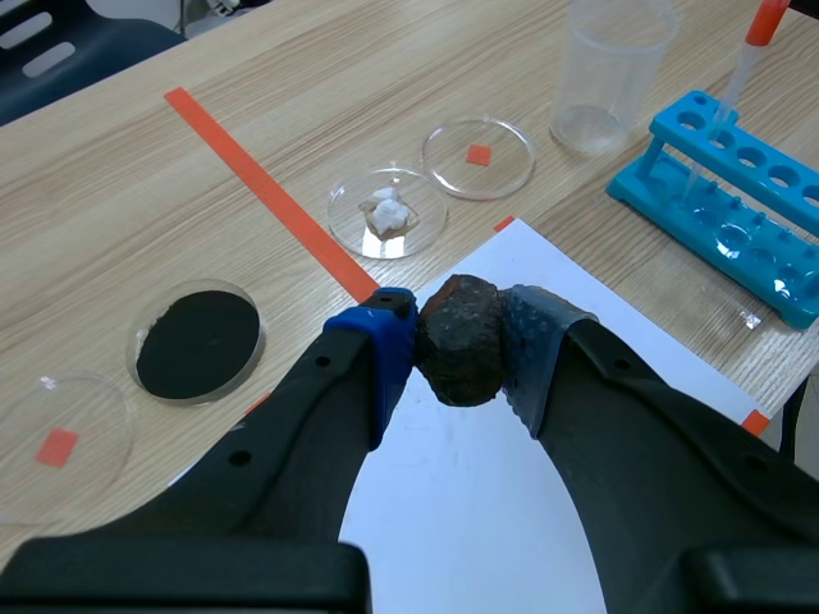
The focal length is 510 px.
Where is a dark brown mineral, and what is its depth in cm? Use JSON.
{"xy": [458, 338], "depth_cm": 12.4}
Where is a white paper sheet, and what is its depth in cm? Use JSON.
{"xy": [462, 517], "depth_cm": 28.0}
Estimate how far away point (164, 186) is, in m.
0.41
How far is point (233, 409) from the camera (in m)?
0.31
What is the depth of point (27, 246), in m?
0.38
